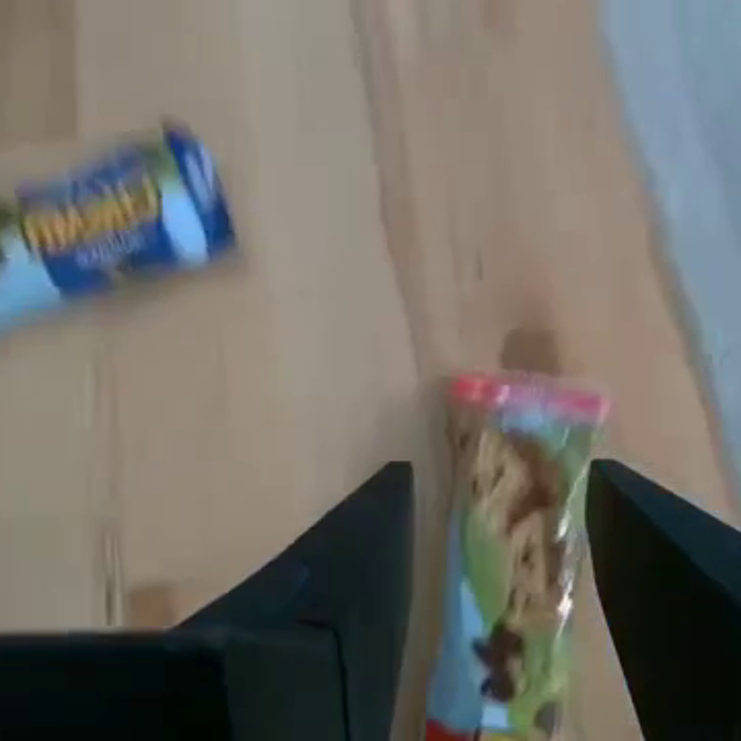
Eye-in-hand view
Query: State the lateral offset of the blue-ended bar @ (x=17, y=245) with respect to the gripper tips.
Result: Centering the tool tip on the blue-ended bar @ (x=17, y=245) calls for a sideways translation of 0.120 metres to the left.
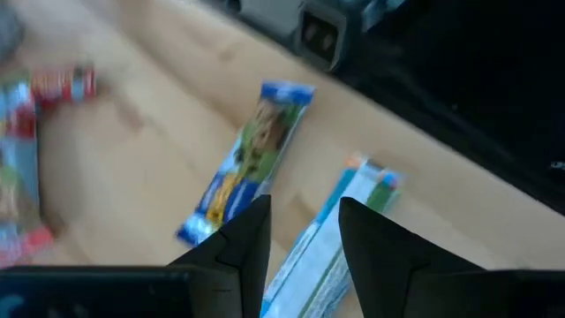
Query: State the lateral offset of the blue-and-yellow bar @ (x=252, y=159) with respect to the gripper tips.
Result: Centering the tool tip on the blue-and-yellow bar @ (x=252, y=159) calls for a sideways translation of 0.031 metres to the left.
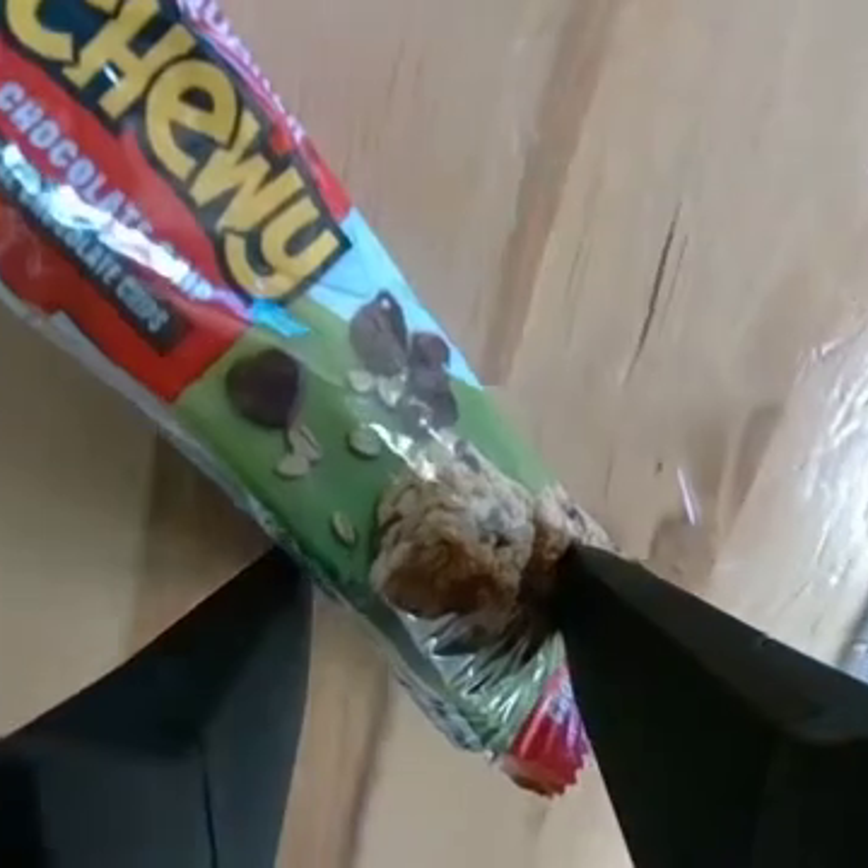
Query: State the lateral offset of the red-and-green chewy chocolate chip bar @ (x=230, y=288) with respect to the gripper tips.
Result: Centering the tool tip on the red-and-green chewy chocolate chip bar @ (x=230, y=288) calls for a sideways translation of 0.024 metres to the left.
